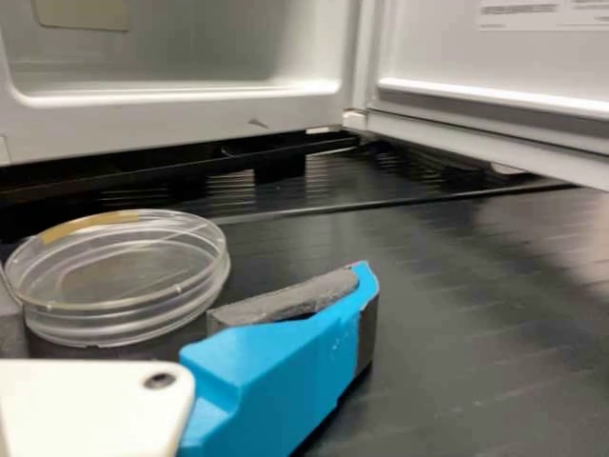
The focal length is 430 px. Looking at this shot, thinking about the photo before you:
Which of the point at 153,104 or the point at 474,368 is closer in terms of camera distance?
the point at 474,368

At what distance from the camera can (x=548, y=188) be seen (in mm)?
365

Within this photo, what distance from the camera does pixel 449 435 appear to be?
13.5 centimetres

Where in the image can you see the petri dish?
(114, 276)

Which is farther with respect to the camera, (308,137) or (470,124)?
(308,137)

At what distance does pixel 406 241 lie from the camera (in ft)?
0.876

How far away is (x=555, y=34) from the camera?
0.817 ft

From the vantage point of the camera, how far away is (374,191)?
0.355 meters

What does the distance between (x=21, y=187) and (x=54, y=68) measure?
303mm

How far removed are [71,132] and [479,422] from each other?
25.5 centimetres

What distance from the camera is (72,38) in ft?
1.606

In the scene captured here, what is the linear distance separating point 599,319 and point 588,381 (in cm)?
4.8

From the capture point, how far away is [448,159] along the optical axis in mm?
430

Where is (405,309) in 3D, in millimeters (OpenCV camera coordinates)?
(49, 40, 199)

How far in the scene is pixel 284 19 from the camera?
444 mm

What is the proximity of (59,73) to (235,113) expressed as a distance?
0.919ft

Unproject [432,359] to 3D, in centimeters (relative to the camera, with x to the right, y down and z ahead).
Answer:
(5.1, 5.3, 16.8)

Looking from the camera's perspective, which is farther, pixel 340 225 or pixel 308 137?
pixel 308 137
